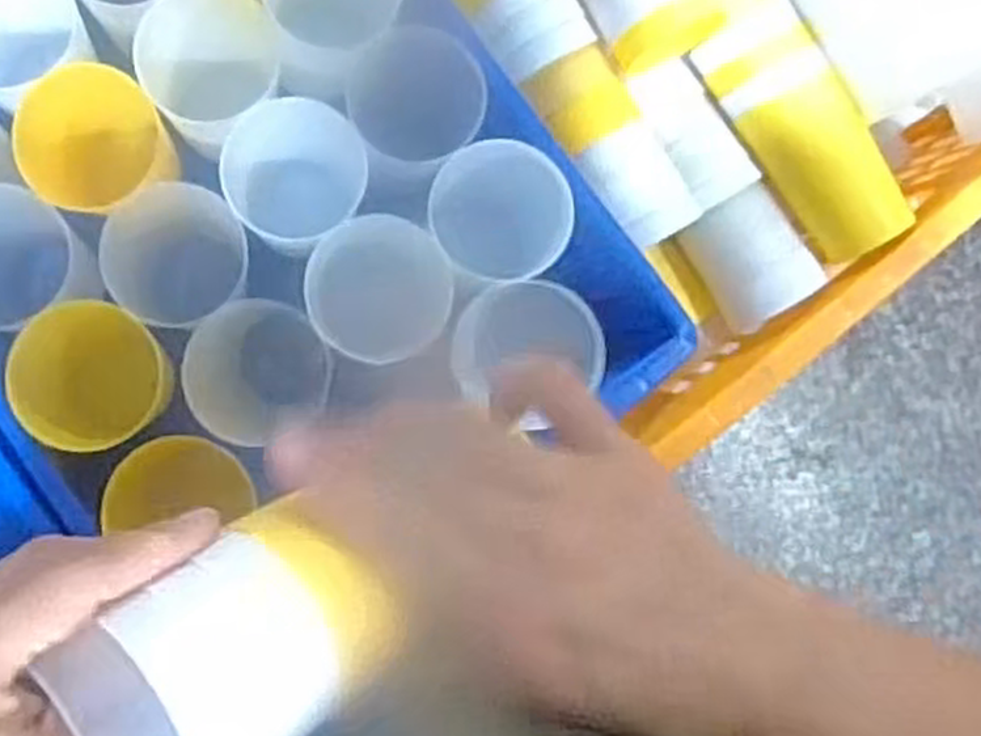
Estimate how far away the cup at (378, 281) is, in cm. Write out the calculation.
Endpoints: (376, 213), (376, 368)
Real size: about 7.4 cm
Size in the image = 368 - 213 = 155 px
Focal length: about 1030 px
Distance = focal length * real size / size in the image = 1030 * 7.4 / 155 = 49.2 cm
